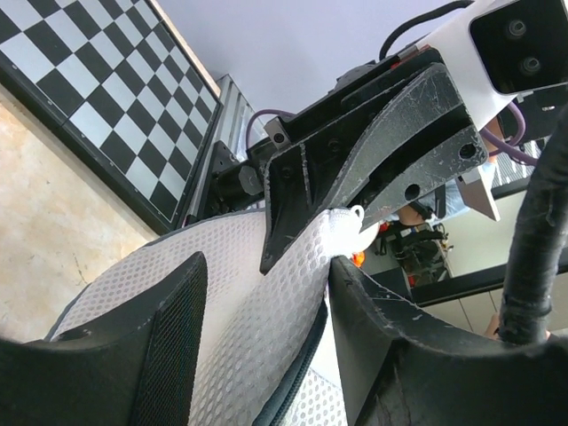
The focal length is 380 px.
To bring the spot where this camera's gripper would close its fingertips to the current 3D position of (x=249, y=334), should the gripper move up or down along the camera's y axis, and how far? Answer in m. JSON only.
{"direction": "down", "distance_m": 0.021}

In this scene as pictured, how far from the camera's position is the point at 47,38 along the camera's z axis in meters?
0.342

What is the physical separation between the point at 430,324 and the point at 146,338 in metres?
0.058

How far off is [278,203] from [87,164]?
0.251 meters

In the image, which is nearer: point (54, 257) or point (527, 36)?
point (527, 36)

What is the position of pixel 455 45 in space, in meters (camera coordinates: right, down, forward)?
(0.086, -0.084, 0.195)

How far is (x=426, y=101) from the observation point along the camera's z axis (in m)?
0.178

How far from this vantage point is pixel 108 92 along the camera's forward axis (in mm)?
393

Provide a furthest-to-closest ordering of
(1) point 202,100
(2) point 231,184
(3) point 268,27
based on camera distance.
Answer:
(3) point 268,27
(1) point 202,100
(2) point 231,184

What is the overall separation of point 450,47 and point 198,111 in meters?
0.426

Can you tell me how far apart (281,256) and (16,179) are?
9.98 inches

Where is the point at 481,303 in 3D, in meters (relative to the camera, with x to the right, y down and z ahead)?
(2.242, 1.026, 4.438)

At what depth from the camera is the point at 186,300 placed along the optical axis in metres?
0.110

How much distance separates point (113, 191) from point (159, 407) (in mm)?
338

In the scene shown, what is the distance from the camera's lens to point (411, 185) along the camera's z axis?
19.2 cm

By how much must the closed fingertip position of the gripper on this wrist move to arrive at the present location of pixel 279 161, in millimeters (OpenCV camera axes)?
(3, -48, 61)

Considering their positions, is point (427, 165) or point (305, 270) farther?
point (427, 165)

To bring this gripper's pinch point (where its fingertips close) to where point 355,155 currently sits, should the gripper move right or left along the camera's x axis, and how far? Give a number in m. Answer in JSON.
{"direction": "right", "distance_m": 0.038}

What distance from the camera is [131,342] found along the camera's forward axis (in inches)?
2.67

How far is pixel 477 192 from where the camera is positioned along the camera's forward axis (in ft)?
3.581

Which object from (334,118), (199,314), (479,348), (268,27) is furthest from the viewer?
(268,27)

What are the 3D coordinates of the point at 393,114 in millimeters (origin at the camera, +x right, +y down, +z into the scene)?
(50, -45, 176)

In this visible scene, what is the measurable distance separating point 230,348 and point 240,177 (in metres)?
0.405

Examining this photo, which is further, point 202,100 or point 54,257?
point 202,100

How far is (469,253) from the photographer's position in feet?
18.015

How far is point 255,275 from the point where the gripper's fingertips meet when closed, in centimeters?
1.5

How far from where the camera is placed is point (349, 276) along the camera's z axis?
118mm
